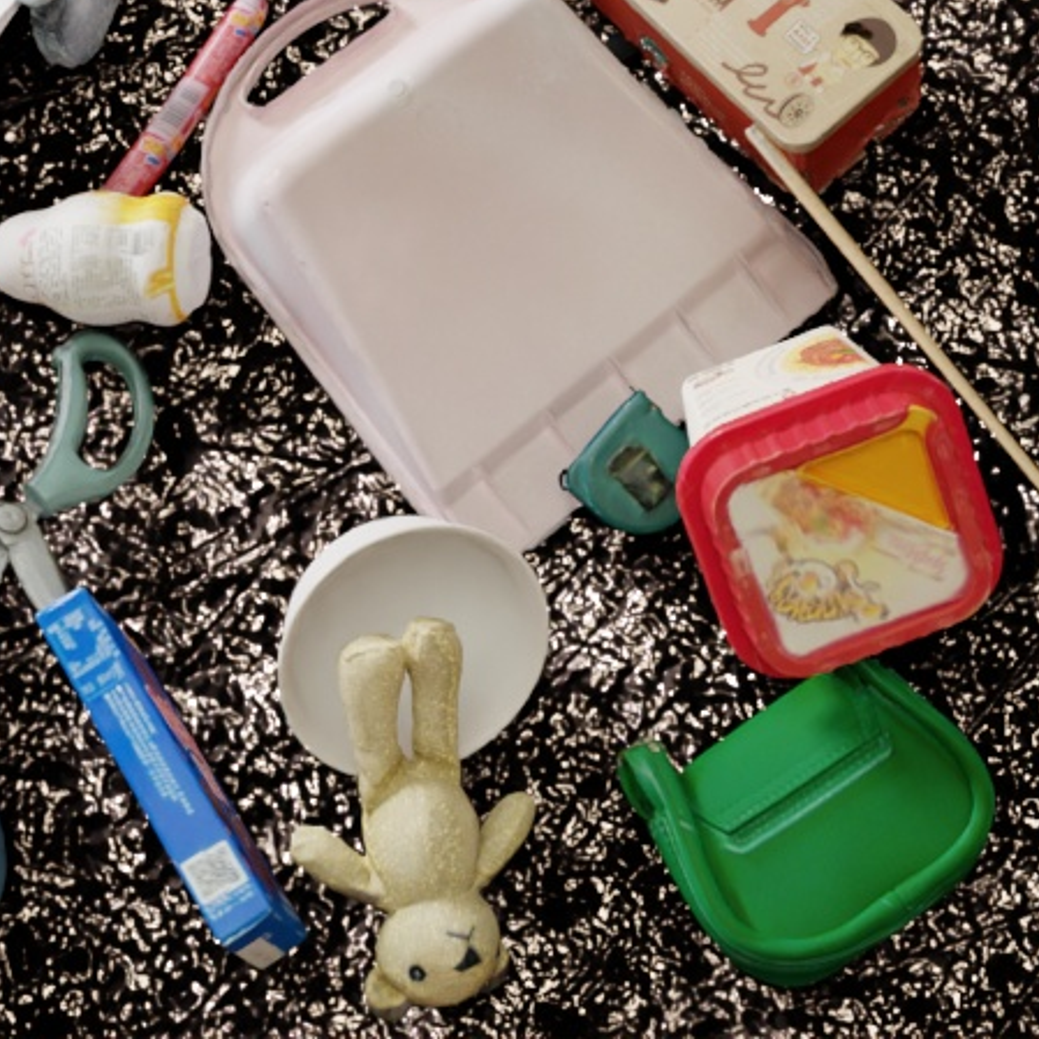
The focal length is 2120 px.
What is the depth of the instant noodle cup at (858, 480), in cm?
87.8
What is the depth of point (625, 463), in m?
0.93
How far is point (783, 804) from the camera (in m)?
0.82
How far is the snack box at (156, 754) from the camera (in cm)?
87.7
